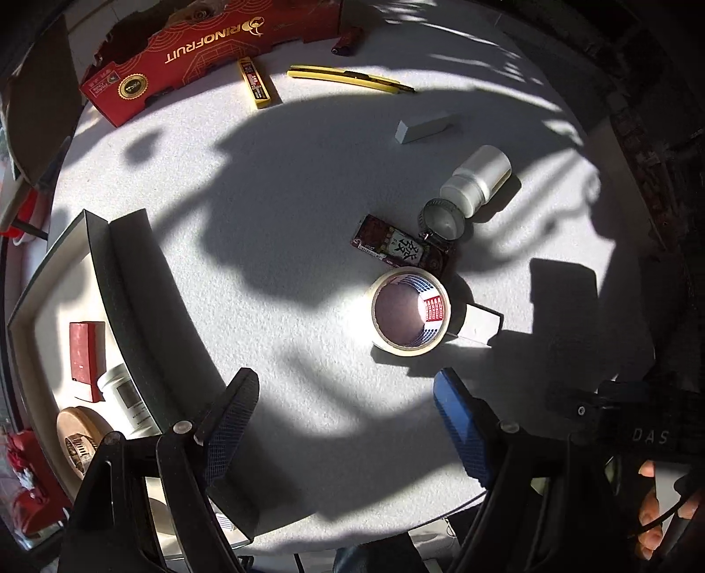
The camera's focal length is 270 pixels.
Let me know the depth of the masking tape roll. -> The masking tape roll appears at a camera distance of 7.1 in.
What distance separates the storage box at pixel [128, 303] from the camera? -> The storage box at pixel [128, 303] lies at roughly 6.2 in from the camera.
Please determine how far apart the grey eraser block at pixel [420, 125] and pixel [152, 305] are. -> The distance separating the grey eraser block at pixel [420, 125] and pixel [152, 305] is roughly 9.7 in.
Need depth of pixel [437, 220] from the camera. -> The depth of pixel [437, 220] is 7.4 in.
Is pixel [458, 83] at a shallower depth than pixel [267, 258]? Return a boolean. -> False
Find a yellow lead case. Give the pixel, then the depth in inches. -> [258, 83], 7.2 in
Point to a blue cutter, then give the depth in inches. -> I can't spot any blue cutter.
